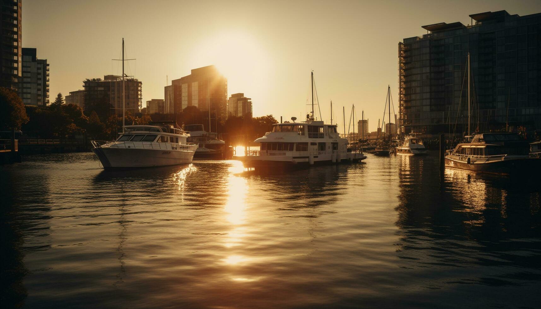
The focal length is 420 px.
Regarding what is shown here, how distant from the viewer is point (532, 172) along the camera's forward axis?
32.6 meters

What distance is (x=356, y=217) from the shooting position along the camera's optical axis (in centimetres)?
1812

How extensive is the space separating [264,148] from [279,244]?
35.0 metres

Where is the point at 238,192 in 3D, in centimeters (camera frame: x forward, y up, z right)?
(2725, -244, -204)

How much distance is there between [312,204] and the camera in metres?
21.7

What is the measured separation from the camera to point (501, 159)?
119 feet

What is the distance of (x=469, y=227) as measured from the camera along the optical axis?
1589 cm

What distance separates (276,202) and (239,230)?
7481 millimetres

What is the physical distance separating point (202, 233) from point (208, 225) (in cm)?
149

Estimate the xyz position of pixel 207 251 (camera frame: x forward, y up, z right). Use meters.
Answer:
(12.12, -2.80, -1.82)

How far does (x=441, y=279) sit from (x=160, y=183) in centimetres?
2662

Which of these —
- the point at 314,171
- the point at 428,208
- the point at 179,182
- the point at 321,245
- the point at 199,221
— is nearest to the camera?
the point at 321,245

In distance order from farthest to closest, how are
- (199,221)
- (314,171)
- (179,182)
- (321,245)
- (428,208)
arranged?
1. (314,171)
2. (179,182)
3. (428,208)
4. (199,221)
5. (321,245)

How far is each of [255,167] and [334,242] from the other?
109 feet

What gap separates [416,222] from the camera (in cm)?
1691

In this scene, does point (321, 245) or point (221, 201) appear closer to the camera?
point (321, 245)

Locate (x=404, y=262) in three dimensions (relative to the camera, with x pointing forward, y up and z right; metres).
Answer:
(11.03, -2.82, 3.50)

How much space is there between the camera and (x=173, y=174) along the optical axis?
41219 millimetres

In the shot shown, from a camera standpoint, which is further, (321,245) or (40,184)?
(40,184)

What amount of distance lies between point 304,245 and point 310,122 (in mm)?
39137

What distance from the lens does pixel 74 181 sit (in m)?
34.6

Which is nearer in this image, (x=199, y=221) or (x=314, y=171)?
(x=199, y=221)

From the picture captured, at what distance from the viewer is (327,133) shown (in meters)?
54.6
